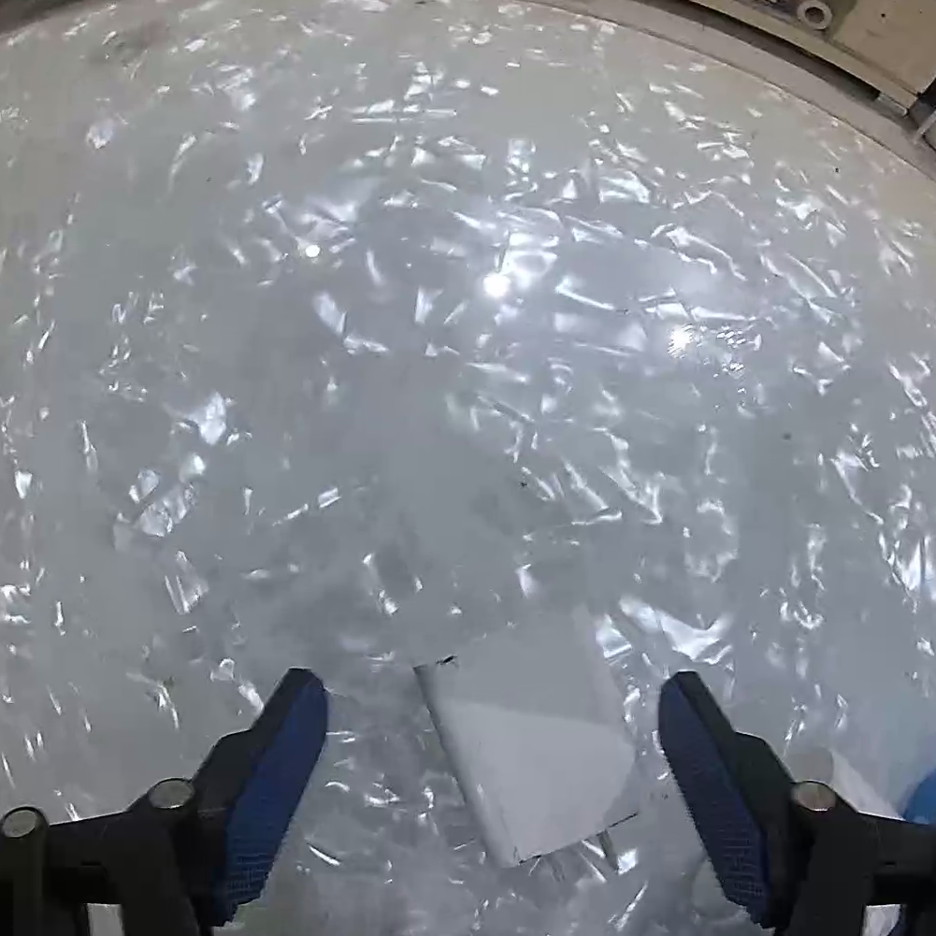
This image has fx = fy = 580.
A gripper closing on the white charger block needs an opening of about four centimetres.
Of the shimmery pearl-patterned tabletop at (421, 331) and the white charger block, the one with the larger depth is the shimmery pearl-patterned tabletop.
